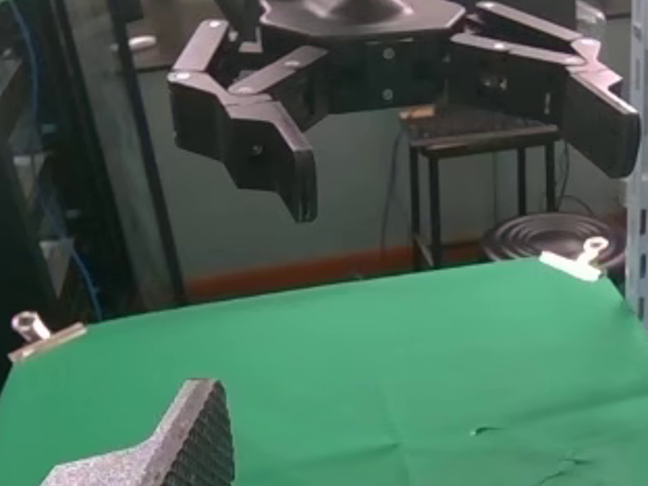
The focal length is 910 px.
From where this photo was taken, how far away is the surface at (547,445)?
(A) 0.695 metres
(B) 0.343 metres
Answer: A
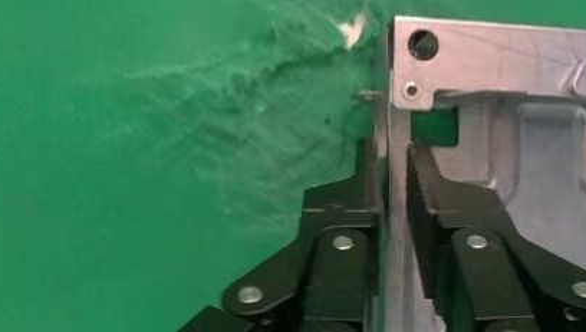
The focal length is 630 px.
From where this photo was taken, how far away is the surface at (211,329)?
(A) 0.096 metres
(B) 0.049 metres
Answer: A
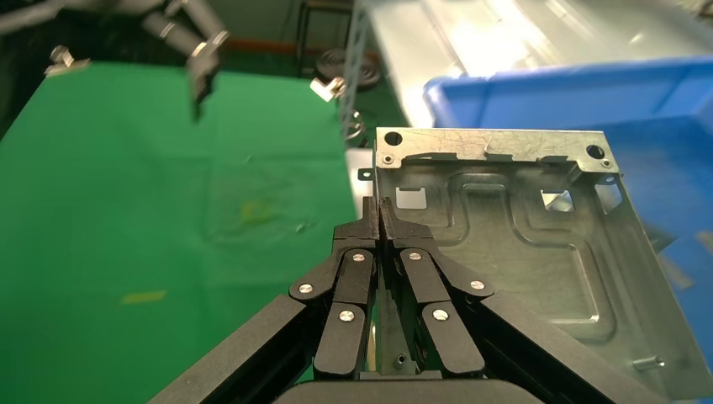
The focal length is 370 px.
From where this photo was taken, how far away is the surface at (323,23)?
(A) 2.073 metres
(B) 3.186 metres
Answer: A
